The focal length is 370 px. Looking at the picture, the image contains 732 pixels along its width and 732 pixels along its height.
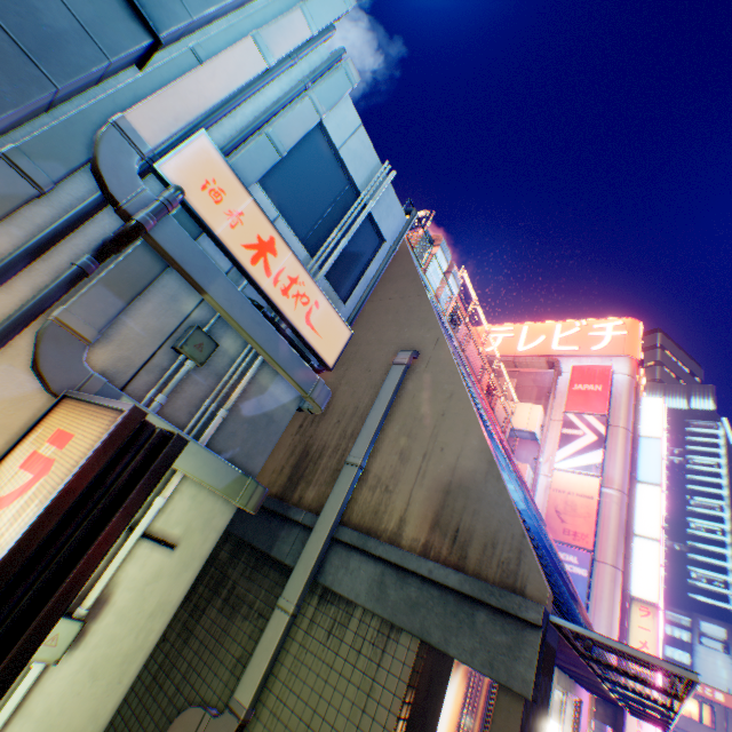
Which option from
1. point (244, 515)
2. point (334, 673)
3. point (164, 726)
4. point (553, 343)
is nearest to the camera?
point (334, 673)

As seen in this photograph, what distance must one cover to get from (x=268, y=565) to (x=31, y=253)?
4.99m

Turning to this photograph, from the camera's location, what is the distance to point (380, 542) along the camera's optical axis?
16.0 ft

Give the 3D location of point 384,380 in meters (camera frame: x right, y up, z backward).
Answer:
(0.34, -0.26, -6.68)

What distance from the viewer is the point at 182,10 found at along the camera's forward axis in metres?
3.21

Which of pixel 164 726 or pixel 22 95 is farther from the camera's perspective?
pixel 164 726

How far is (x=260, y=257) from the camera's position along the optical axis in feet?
13.3

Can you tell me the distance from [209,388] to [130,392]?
0.75m

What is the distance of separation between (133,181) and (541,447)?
86.8ft

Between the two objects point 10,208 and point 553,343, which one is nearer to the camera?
point 10,208

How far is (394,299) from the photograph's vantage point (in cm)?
877

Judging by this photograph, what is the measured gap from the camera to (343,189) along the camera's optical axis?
5598 mm

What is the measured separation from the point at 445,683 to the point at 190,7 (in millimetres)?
8037

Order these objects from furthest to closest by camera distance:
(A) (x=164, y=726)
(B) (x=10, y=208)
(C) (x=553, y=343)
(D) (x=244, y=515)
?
(C) (x=553, y=343) → (D) (x=244, y=515) → (A) (x=164, y=726) → (B) (x=10, y=208)

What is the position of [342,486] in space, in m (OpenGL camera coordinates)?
(-0.36, -1.85, -5.60)

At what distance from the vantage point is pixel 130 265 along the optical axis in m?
3.16

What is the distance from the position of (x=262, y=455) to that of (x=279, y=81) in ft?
15.3

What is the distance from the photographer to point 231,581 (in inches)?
228

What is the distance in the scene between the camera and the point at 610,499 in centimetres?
2248

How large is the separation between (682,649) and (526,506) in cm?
6896

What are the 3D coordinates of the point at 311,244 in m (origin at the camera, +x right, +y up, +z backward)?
(-0.76, 1.70, -5.12)

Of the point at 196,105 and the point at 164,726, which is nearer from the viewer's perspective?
the point at 196,105

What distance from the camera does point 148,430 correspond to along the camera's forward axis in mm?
2004
